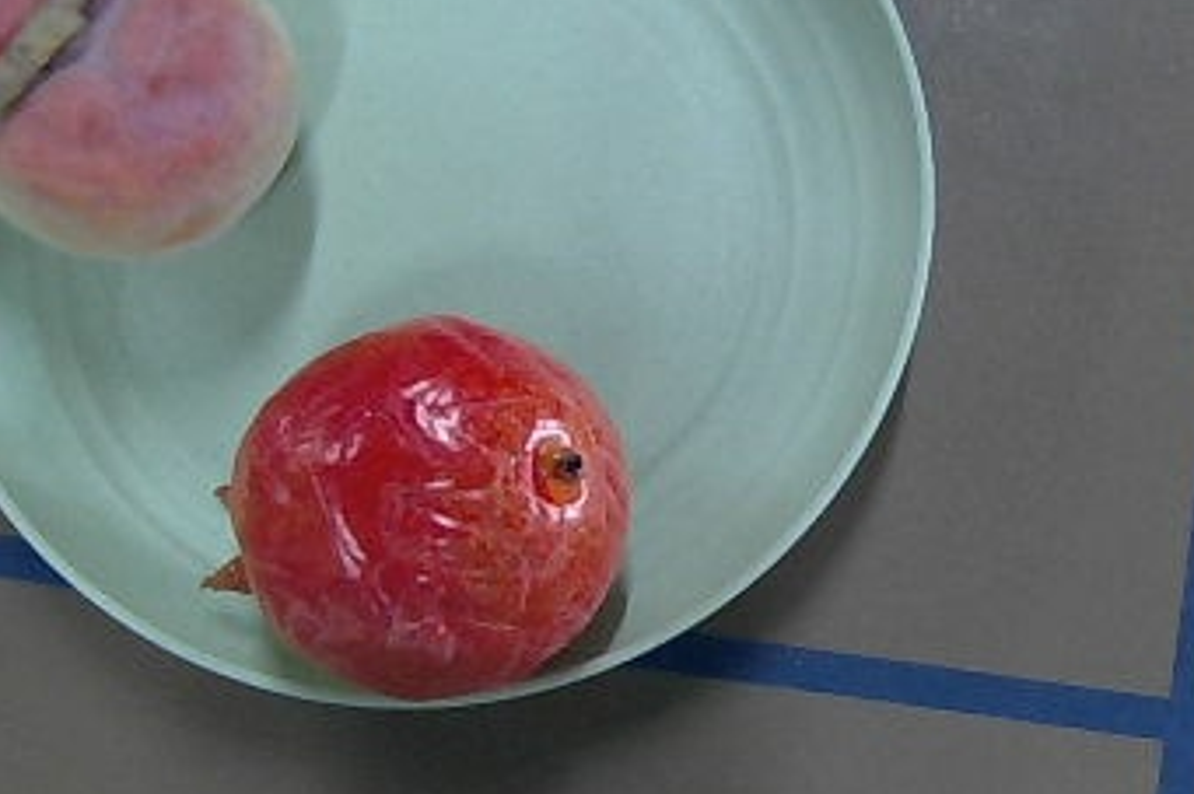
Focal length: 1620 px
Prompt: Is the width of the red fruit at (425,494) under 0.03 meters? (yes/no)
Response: No

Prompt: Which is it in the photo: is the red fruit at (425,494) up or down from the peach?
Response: Down

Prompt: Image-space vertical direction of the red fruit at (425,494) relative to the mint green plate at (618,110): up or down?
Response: Down

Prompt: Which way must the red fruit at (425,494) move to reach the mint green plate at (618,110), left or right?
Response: Right

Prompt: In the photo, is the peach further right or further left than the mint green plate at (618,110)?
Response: Left

